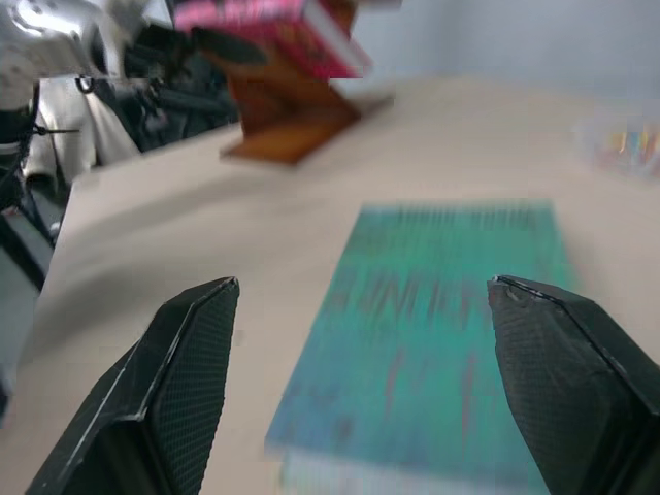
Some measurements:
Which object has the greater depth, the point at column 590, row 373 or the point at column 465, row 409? point at column 465, row 409
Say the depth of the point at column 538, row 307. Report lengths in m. 0.077
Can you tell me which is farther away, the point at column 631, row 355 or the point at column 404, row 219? point at column 404, row 219
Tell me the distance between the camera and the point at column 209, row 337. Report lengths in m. 0.081
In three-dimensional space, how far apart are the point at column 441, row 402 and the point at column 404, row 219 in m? 0.185
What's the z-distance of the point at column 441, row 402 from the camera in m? 0.209
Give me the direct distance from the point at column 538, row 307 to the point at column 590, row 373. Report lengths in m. 0.017
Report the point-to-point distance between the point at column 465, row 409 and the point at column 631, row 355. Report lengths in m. 0.157
